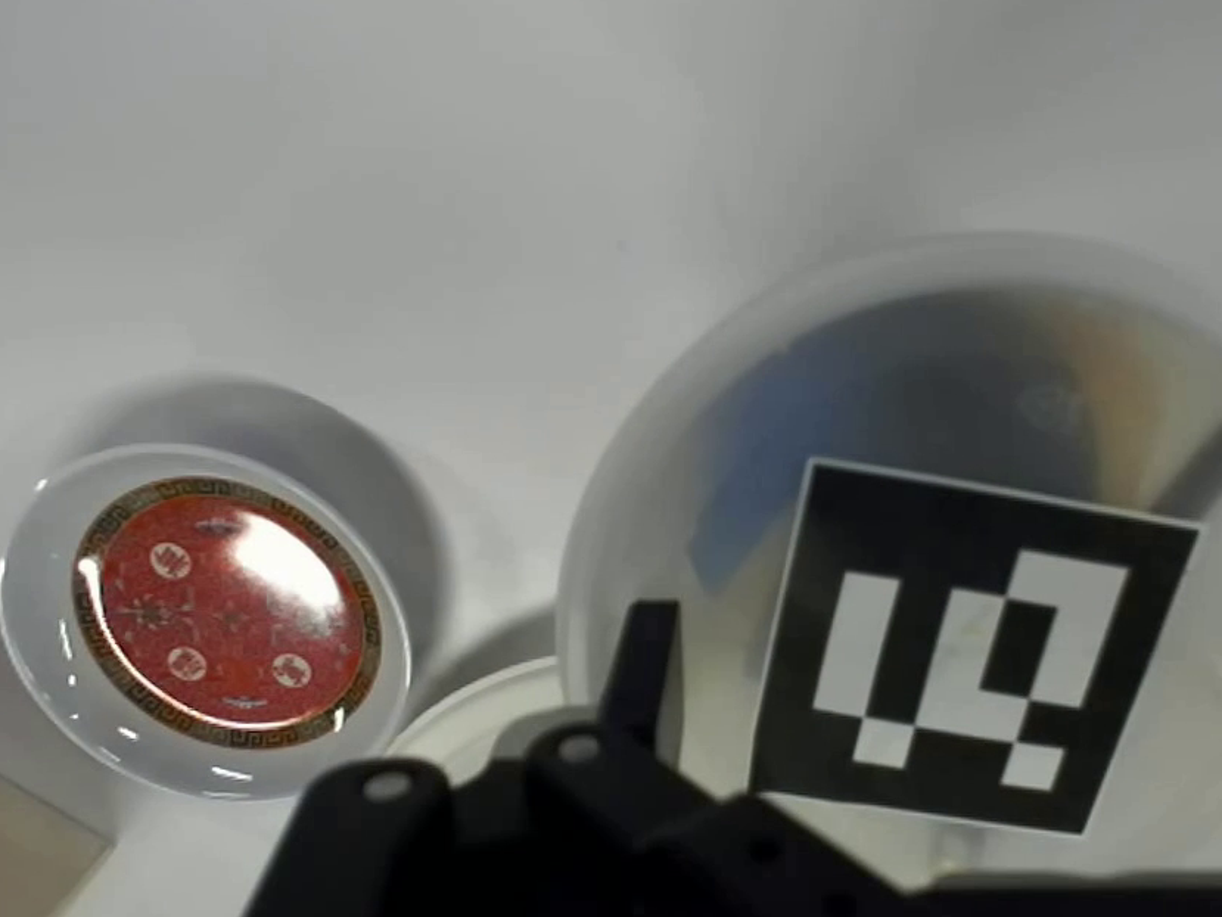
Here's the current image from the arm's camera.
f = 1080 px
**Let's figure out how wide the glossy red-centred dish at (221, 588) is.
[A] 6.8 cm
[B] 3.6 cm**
A

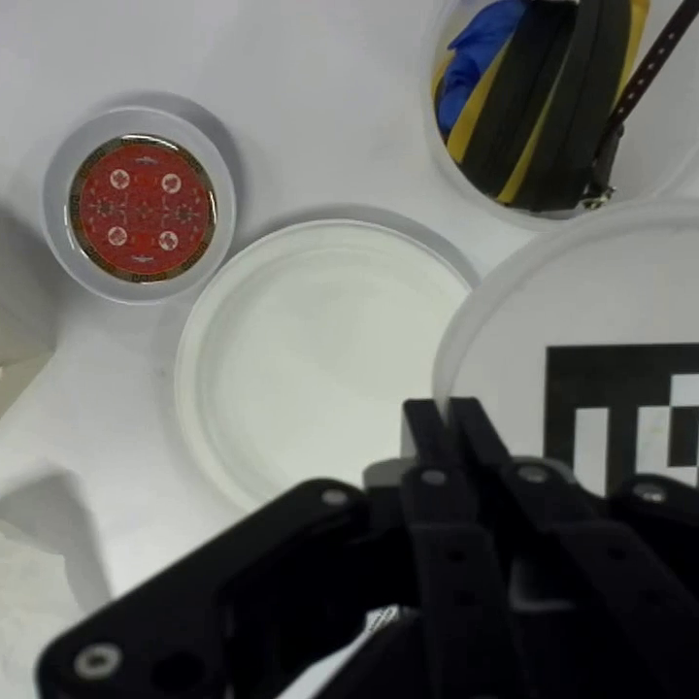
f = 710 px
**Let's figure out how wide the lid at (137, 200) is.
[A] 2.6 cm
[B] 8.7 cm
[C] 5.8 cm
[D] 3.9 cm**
B

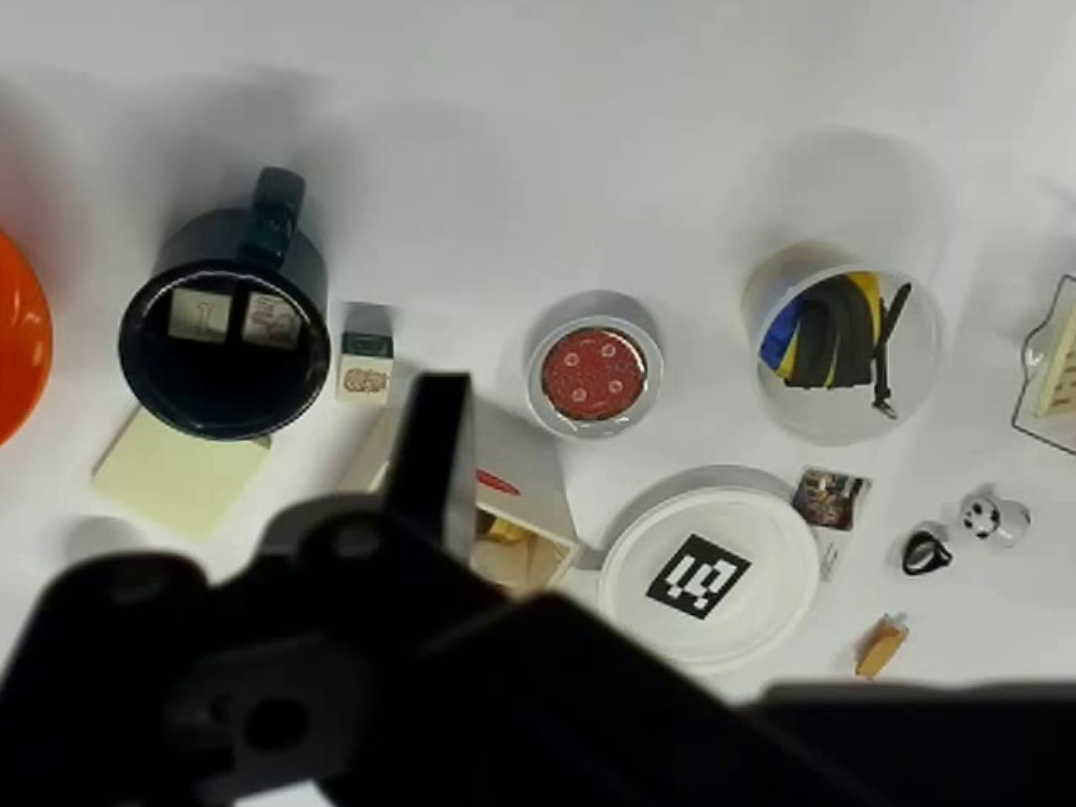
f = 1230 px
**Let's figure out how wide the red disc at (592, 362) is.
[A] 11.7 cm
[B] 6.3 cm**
B

